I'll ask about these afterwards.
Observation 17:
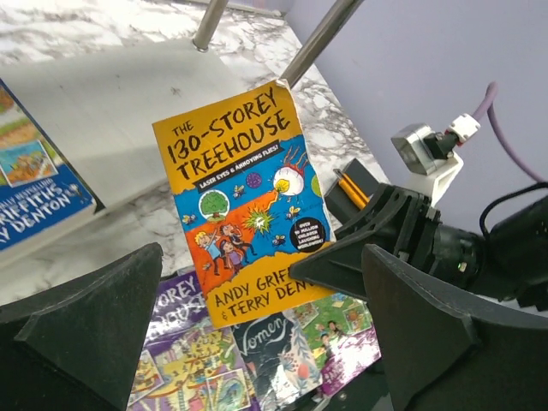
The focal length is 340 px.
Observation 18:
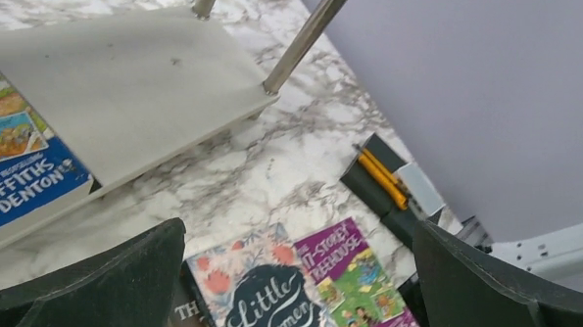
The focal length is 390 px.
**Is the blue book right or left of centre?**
left

